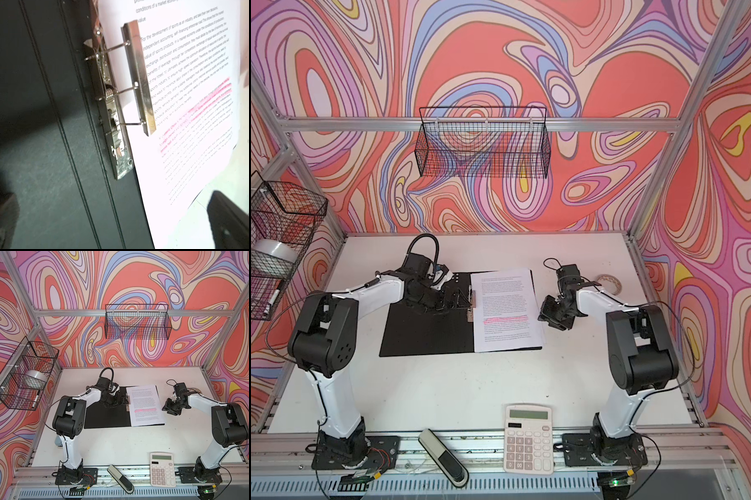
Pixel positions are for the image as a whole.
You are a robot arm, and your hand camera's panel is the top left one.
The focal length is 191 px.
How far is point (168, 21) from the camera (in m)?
0.162
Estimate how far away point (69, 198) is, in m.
0.125
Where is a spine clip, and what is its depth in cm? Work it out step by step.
Location: (138, 76)
Opposite edges: (90, 73), (144, 64)
Size in pixels = √((144 - 90)² + (73 - 64)²) = 55 px
True size ≈ 3.5 cm
Distance from the camera = focal length · true size / size in pixels = 191 · 3.5 / 55 = 12.2 cm
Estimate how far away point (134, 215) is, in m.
0.169
